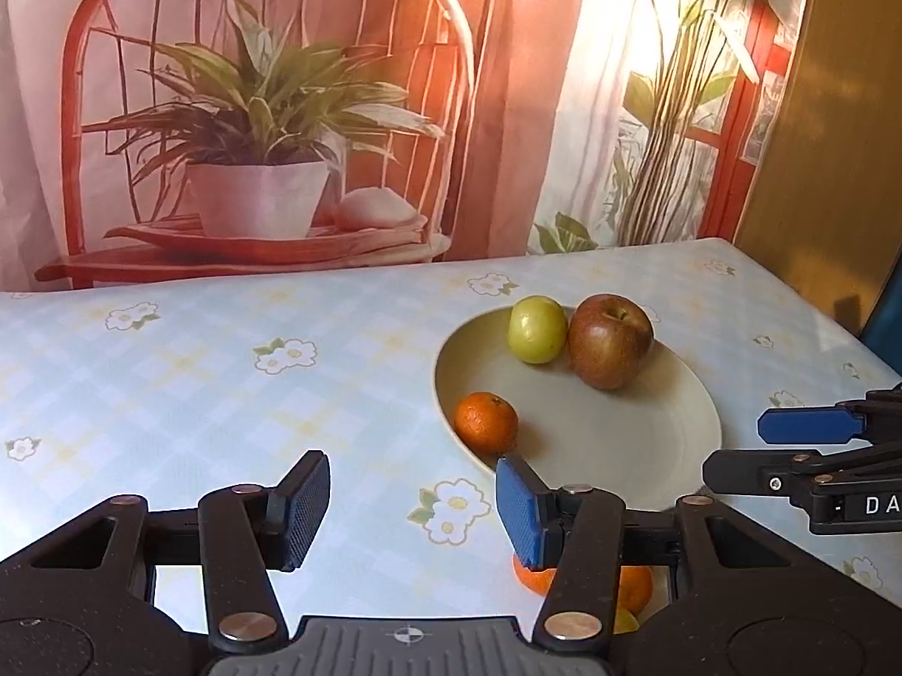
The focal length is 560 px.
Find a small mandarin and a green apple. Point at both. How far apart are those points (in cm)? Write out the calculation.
Small mandarin: at (486, 421), depth ≈ 30.3 cm
Green apple: at (537, 329), depth ≈ 37.1 cm
Offset across the image ≈ 6.8 cm
Depth offset = 37.1 − 30.3 = 6.8 cm
Straight-line distance = √(offset across the image² + depth offset²) = √(6.8² + 6.8²) = 9.6 cm
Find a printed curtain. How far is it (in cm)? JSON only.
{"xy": [274, 56], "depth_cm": 44.9}
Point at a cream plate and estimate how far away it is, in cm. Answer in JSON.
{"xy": [613, 440], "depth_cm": 33.8}
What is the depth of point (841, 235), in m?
0.69
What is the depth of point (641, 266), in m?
0.56
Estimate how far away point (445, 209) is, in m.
0.60
